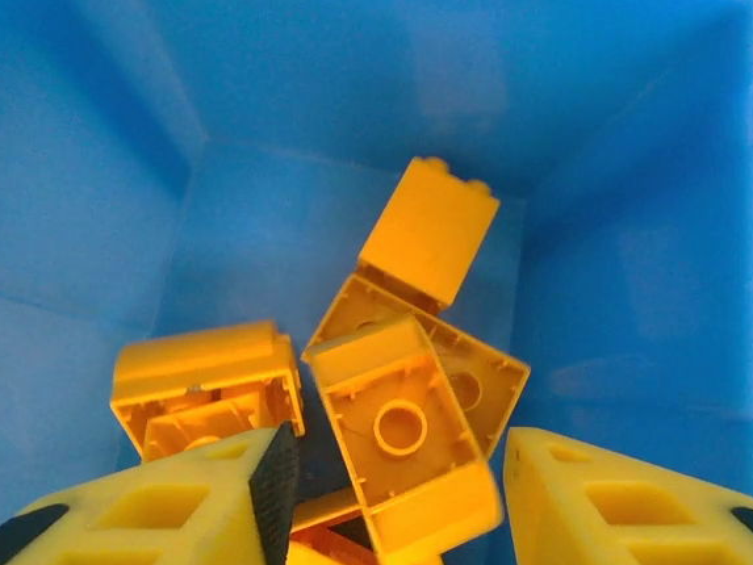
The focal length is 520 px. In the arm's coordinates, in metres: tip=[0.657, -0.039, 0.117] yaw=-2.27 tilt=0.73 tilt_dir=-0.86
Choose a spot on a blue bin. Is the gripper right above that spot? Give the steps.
Blue bin: at (195, 124)
Going straight down, the gripper lands at: (380, 444)
Error right in the picture ~ -0.058 m
Error up in the picture ~ 0.099 m
Picture right, in the arm's axes = (cos(yaw), sin(yaw)) = (cos(-2.27), sin(-2.27)) = (-0.644, -0.765)
Picture up, in the arm's axes = (-sin(yaw), cos(yaw)) = (0.765, -0.644)
Move = error right * picture right + error up * picture up = -0.058 * (-0.644, -0.765) + 0.099 * (0.765, -0.644) = (0.113, -0.019) m
New position = tip + move = (0.657, -0.039) + (0.113, -0.019) = (0.770, -0.058) m
Length of the move = sqrt(0.113**2 + (-0.019)**2) = 0.115 m
Lined up (within 0.02 m)? 0.115 >= 0.02, so no
